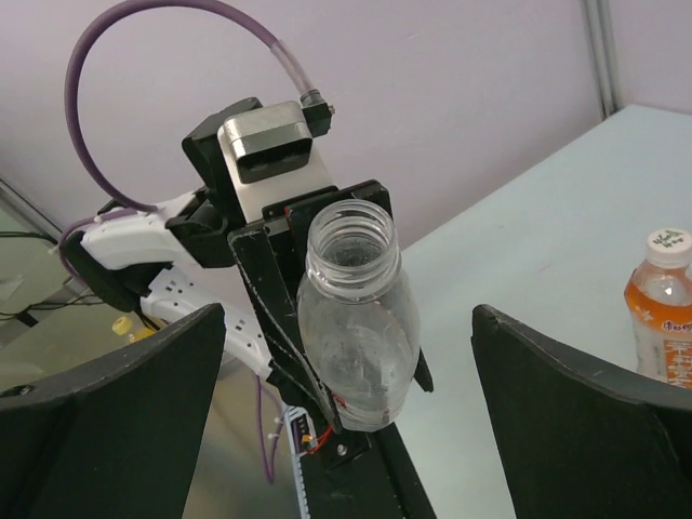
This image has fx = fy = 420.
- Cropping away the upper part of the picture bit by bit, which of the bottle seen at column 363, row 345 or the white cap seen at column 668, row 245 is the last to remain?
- the bottle
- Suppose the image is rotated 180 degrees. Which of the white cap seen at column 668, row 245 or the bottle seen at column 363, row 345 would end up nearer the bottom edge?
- the white cap
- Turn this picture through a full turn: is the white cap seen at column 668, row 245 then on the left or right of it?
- right
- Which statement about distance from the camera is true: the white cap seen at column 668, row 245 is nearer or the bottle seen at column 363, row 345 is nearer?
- the bottle is nearer
